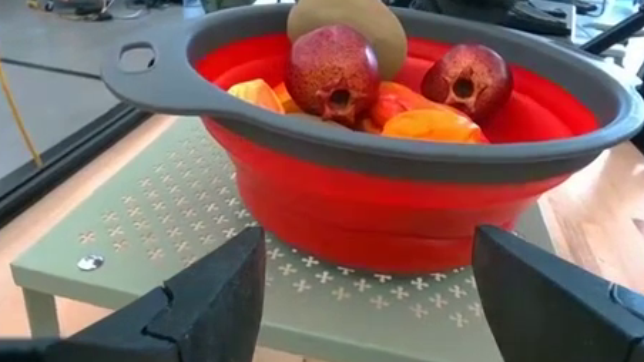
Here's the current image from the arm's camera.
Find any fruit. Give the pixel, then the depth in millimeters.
(334, 70), 205 millimetres
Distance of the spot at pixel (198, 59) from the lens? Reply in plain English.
The spot at pixel (198, 59) sits about 214 millimetres away.
